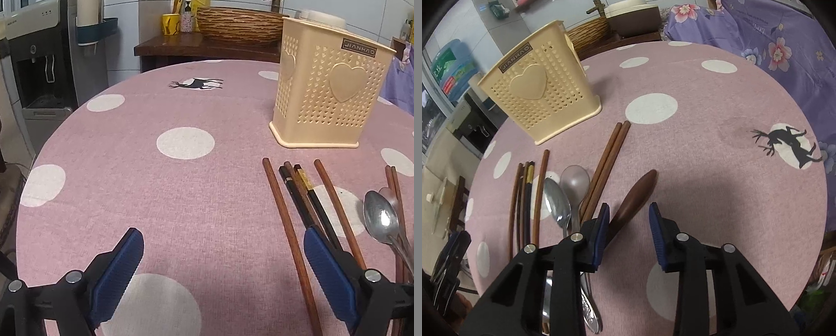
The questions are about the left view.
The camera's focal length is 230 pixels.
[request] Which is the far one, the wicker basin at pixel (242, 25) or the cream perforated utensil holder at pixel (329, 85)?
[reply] The wicker basin
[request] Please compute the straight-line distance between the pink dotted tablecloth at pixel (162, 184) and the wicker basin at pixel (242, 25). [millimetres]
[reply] 722 millimetres
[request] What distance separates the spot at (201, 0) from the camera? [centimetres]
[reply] 93.8 centimetres
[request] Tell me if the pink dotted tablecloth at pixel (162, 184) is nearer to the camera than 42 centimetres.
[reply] Yes
